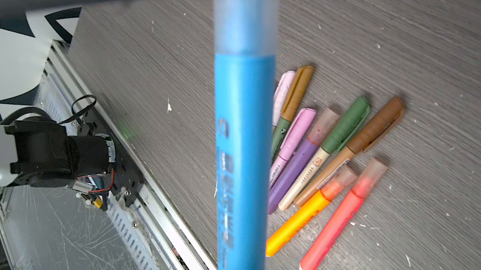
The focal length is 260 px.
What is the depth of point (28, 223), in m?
0.67
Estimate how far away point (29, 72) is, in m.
0.60
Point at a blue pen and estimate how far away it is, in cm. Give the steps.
Pixel: (239, 152)
Edge pixels: (216, 173), (269, 174)
Apparent span = √((269 - 216)² + (174 - 173)²) = 53 px
True span ≈ 1.4 cm
Distance from the camera = focal length × true span / apparent span = 260 × 1.4 / 53 = 6.9 cm
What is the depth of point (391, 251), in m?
0.24
